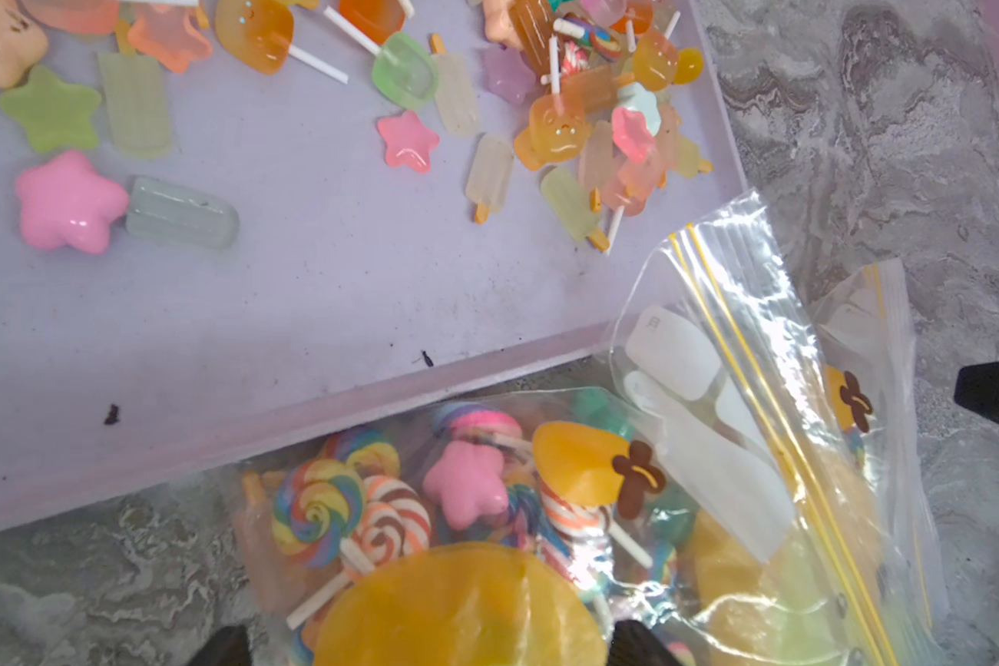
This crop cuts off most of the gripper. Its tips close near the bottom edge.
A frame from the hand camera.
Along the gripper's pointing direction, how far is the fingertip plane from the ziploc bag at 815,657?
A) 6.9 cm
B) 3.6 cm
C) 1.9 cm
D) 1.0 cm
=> B) 3.6 cm
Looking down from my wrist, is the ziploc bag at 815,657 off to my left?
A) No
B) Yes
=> A) No
